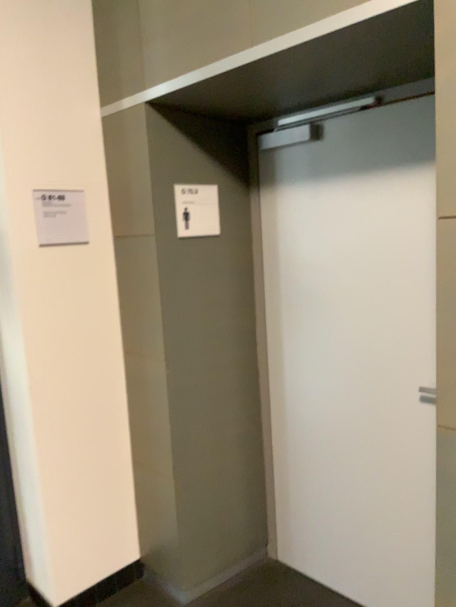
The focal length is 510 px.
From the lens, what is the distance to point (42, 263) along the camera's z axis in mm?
1996

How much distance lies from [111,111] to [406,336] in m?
1.46

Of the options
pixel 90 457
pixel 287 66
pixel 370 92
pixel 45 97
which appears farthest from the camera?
pixel 90 457

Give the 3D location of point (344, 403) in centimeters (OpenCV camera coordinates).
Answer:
(48, 43, 208)

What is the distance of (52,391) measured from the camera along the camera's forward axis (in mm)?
2049

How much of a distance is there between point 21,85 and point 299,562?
234 cm

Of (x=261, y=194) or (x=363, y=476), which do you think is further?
(x=261, y=194)

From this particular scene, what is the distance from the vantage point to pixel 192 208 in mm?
2078

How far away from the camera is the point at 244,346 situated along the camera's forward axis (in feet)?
7.59

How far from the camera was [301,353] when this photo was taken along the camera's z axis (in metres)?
2.21

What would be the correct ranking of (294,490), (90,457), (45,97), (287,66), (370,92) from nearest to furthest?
(287,66), (370,92), (45,97), (90,457), (294,490)

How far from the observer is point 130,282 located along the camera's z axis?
7.29 ft

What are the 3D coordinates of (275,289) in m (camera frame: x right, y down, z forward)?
(0.22, -0.03, 2.27)

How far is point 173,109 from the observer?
1.97 m

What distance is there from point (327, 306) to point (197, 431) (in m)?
0.77

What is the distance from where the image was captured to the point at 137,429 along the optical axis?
90.9 inches

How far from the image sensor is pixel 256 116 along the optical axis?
2.09 m

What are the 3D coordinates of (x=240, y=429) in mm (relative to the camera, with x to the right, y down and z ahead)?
(59, 605, 2330)

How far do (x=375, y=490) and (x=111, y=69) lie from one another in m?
1.99

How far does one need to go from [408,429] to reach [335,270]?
65 centimetres

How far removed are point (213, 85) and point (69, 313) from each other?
1049mm

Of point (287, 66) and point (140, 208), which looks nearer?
point (287, 66)
